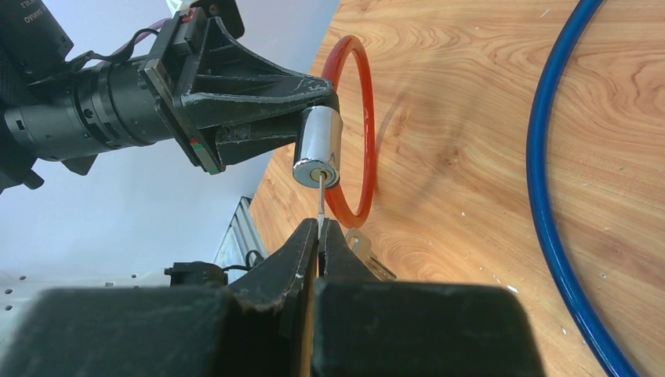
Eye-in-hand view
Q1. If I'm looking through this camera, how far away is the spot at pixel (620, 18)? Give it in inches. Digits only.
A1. 8.8

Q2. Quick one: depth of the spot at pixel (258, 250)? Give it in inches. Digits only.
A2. 23.3

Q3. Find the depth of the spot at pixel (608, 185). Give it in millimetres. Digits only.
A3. 203

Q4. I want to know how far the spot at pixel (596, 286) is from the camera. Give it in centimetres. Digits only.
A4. 19.5

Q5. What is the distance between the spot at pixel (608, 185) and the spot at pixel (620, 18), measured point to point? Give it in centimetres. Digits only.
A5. 11.6

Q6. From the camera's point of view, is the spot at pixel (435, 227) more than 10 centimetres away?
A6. Yes.

